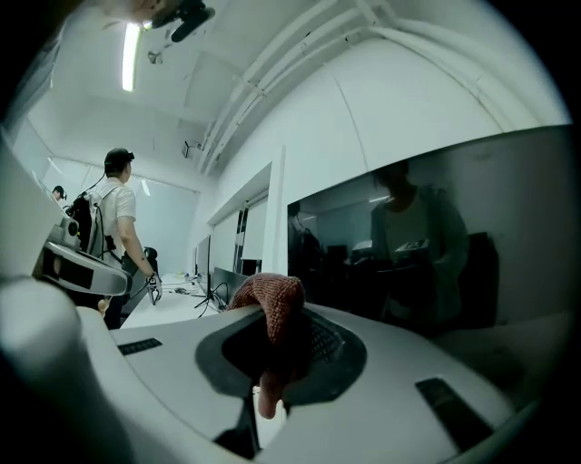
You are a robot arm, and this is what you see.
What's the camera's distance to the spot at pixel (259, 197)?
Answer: About 1292 millimetres.
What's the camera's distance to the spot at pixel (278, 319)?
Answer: About 75 millimetres.
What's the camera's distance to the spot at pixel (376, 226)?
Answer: About 161 millimetres.
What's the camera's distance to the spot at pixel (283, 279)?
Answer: About 89 millimetres.
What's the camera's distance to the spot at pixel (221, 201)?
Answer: About 1834 millimetres.
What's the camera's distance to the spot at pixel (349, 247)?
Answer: About 186 millimetres.
